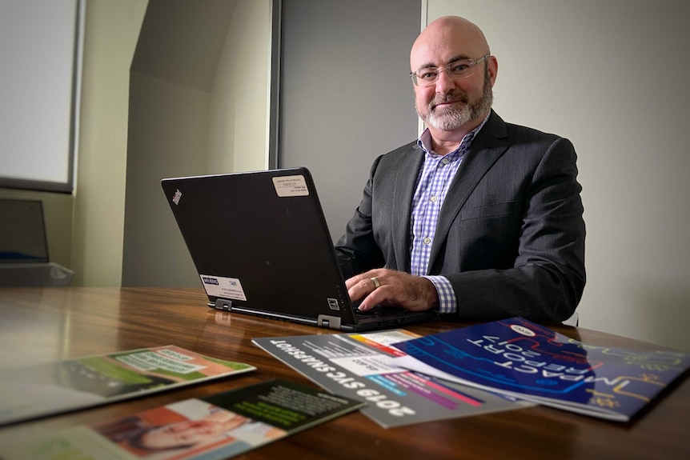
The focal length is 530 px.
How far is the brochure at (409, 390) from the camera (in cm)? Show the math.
Opposite edges: (252, 339), (532, 405)
Actual span: about 29.1 cm
Span in the image = sqrt((532 - 252)^2 + (405 - 339)^2) = 288 px
Distance = focal length * actual span / span in the image = 530 * 29.1 / 288 = 53.6 cm
